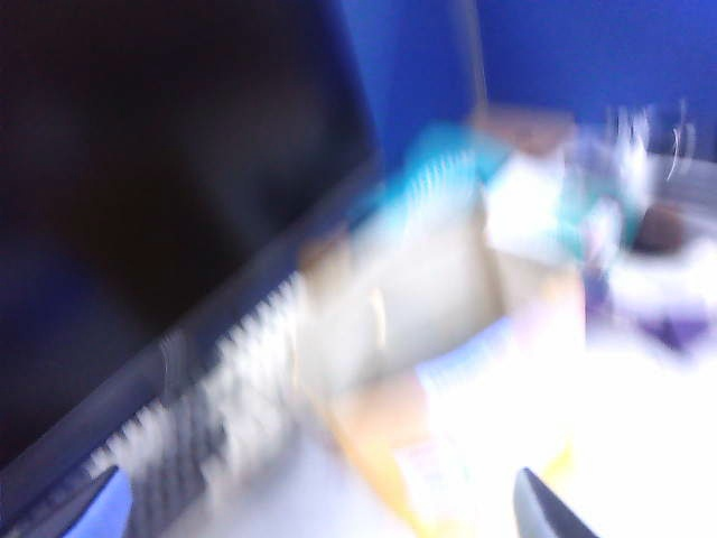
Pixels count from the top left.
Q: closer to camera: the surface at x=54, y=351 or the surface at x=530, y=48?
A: the surface at x=54, y=351
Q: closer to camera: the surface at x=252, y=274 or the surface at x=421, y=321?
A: the surface at x=421, y=321
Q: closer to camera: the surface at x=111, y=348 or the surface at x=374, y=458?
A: the surface at x=374, y=458
